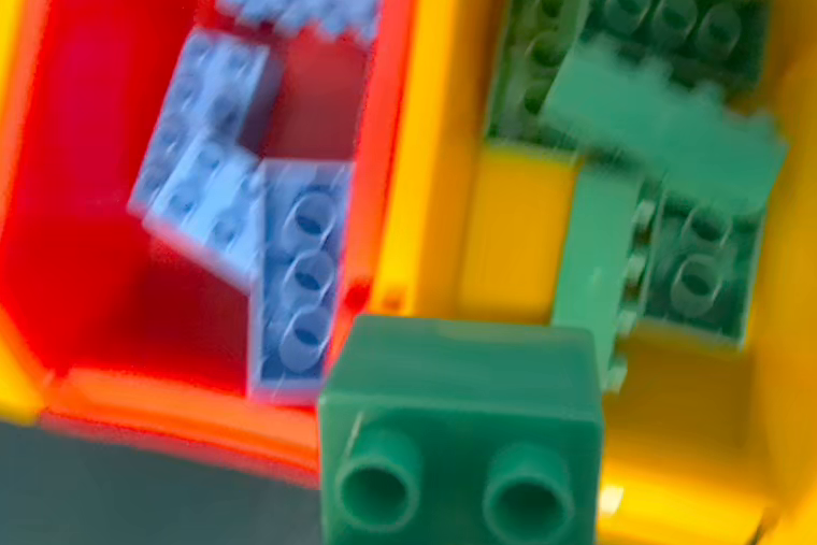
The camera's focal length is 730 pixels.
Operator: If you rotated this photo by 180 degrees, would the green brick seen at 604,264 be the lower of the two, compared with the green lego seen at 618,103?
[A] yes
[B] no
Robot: B
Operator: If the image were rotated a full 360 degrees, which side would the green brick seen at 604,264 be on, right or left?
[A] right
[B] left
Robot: A
